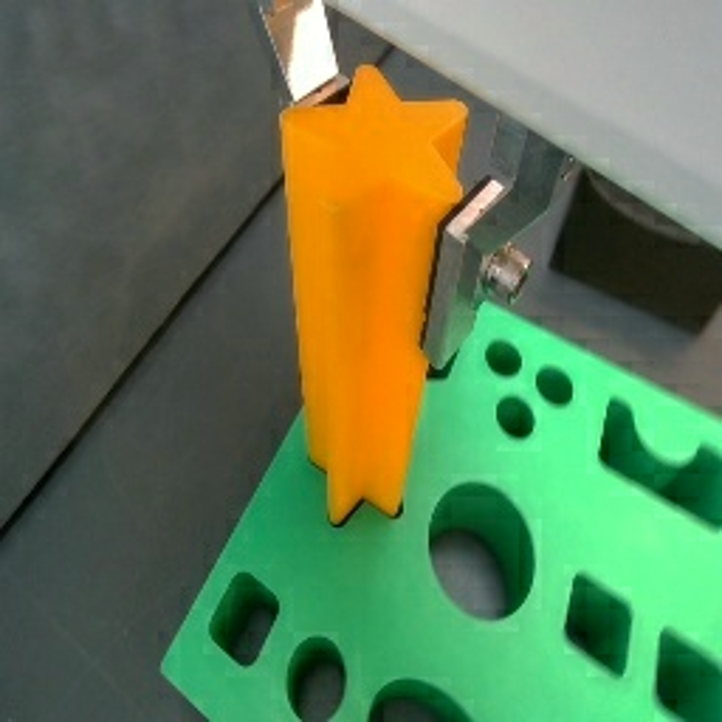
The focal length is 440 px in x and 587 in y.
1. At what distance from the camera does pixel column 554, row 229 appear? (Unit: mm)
Roughly 401 mm from the viewpoint.
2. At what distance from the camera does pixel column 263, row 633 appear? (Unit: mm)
Roughly 243 mm from the viewpoint.
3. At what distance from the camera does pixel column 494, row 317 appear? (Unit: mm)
Roughly 288 mm from the viewpoint.
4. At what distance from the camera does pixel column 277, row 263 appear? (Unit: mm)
Roughly 384 mm from the viewpoint.
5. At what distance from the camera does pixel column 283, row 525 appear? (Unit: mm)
Roughly 227 mm from the viewpoint.
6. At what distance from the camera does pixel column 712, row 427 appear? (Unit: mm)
Roughly 250 mm from the viewpoint.
